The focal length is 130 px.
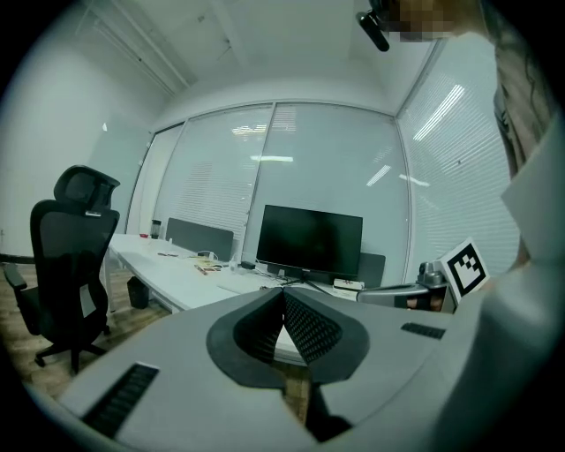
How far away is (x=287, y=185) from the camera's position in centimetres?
99.7

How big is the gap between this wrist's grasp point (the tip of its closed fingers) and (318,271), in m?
0.693

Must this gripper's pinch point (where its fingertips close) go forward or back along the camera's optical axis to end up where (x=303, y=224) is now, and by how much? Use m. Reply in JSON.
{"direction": "forward", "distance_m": 0.672}

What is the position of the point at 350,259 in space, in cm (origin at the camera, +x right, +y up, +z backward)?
(40.7, -20.3, -71.9)

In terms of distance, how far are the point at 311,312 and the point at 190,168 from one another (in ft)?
5.394

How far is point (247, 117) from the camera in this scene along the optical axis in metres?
1.168

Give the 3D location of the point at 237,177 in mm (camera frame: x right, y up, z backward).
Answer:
(-378, 399, -1075)

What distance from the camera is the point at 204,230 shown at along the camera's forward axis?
1023mm

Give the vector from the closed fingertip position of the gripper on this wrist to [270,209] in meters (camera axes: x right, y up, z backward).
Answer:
(-0.075, 0.146, -0.710)

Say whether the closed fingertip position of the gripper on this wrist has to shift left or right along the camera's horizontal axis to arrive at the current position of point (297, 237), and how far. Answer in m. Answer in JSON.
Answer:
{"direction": "right", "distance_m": 0.084}

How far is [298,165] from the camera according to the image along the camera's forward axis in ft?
3.290

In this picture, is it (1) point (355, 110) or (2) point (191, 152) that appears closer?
(1) point (355, 110)

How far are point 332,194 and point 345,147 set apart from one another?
44.9 cm

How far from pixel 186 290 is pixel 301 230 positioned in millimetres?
647

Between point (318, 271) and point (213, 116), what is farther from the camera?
point (213, 116)

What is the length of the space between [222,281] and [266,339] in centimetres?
64.5

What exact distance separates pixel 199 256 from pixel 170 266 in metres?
0.332

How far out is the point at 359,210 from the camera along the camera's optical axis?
0.885 m

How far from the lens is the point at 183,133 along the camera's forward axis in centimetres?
133.3

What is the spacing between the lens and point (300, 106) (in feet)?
3.566

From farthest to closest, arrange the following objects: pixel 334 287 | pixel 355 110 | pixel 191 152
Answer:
pixel 191 152 → pixel 355 110 → pixel 334 287

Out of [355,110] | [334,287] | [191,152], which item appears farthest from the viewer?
[191,152]

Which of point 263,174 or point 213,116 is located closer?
point 263,174

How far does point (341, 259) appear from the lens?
28.60 inches

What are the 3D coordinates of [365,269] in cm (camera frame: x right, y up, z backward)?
(55.9, -30.3, -78.4)

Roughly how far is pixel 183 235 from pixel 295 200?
1.043 meters

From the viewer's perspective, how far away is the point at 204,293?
1.535ft
